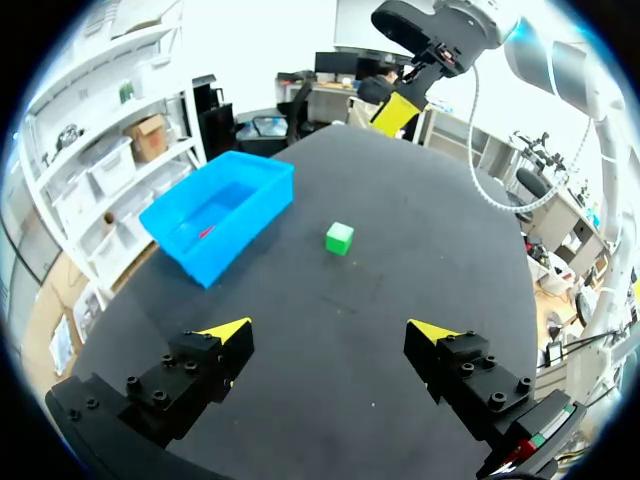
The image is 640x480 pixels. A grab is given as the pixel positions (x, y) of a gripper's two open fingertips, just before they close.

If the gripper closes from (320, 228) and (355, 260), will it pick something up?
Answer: Yes

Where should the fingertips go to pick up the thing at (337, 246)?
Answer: [[322, 236], [355, 248]]

